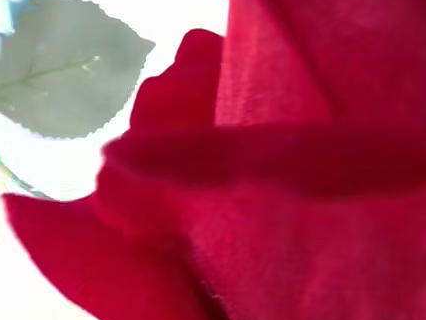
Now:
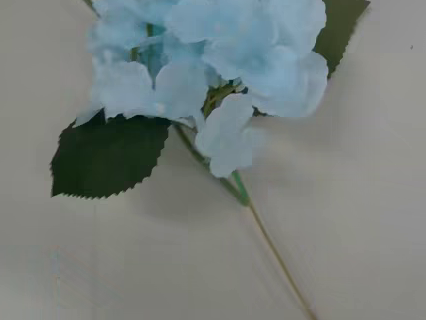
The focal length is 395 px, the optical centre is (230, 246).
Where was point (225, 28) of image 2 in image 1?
out of view
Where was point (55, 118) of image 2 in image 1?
out of view
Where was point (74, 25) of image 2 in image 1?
out of view
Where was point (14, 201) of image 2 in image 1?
out of view
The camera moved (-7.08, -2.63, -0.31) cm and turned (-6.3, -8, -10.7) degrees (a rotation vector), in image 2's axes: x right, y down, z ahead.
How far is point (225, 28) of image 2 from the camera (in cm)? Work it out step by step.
Same point in image 1: out of view, so can't triangulate
Depth by eye ≈ 18.8 cm
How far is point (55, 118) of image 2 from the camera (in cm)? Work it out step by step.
Same point in image 1: out of view, so can't triangulate
Depth by eye ≈ 33.0 cm
